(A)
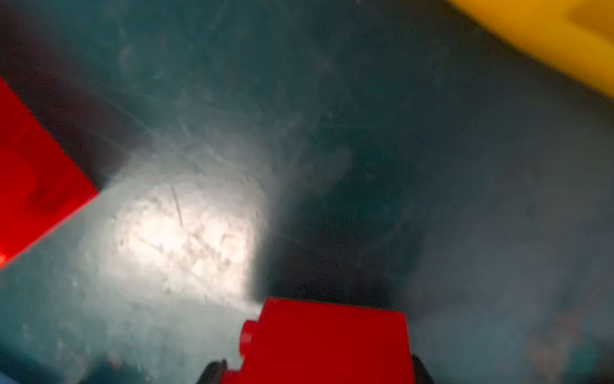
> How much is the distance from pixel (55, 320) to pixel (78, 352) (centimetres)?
about 1.3 centimetres
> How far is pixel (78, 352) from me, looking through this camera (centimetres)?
about 12.7 centimetres
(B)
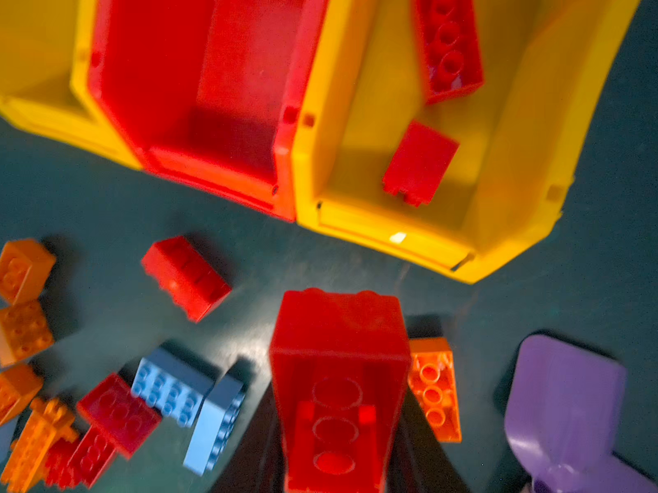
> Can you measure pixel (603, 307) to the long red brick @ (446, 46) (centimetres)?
about 19.5 centimetres
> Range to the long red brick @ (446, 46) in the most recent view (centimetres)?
about 16.1 centimetres
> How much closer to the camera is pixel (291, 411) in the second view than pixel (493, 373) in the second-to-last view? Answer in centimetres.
4.8 centimetres
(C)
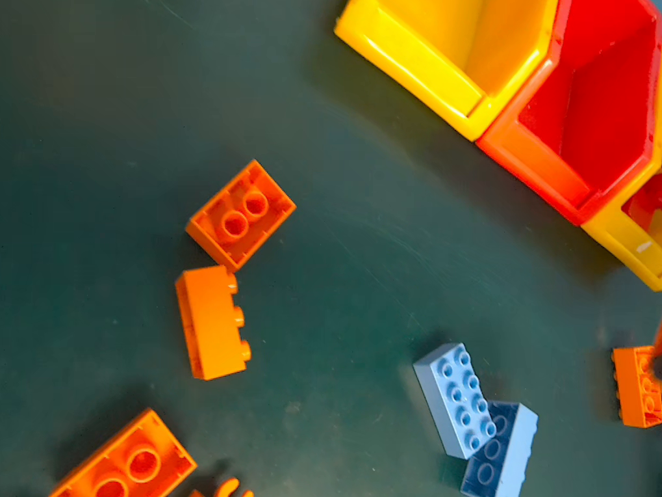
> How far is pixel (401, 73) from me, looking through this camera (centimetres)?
about 28.9 centimetres
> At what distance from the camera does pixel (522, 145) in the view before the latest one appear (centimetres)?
about 14.7 centimetres
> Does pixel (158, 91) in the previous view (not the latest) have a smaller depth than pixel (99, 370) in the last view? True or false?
true
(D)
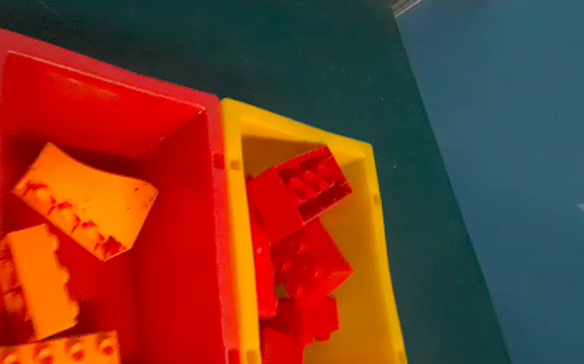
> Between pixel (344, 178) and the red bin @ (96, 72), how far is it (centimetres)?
about 15.2 centimetres
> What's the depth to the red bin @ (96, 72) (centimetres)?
about 21.1 centimetres
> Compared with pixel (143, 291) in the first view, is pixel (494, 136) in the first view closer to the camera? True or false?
true
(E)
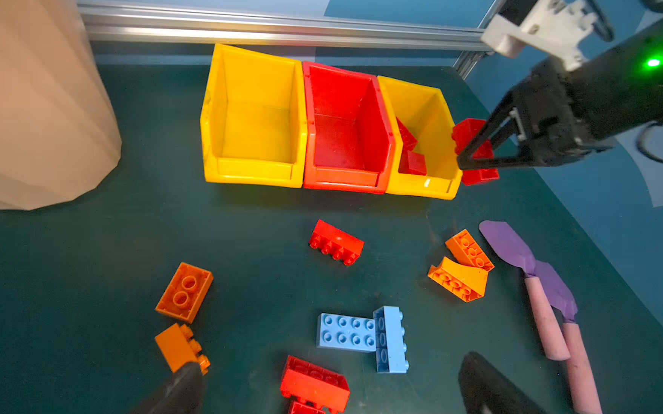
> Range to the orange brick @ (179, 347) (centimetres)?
about 21.4 centimetres
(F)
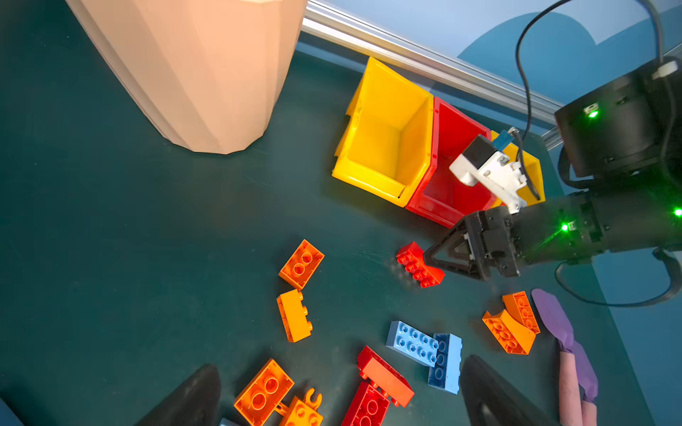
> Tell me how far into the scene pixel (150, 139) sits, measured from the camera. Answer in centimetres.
about 28.5 centimetres
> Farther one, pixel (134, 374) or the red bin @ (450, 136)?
the red bin @ (450, 136)
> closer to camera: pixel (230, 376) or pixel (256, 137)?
pixel (230, 376)
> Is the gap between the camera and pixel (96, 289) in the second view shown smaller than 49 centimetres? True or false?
true
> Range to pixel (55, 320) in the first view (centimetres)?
about 12.3 centimetres
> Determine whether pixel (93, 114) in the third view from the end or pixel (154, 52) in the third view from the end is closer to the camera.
pixel (93, 114) in the third view from the end
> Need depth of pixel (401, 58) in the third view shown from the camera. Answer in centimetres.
about 28.4 centimetres
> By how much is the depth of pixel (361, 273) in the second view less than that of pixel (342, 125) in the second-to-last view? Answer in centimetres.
23.3 centimetres
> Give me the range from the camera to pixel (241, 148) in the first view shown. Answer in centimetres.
about 9.5 centimetres
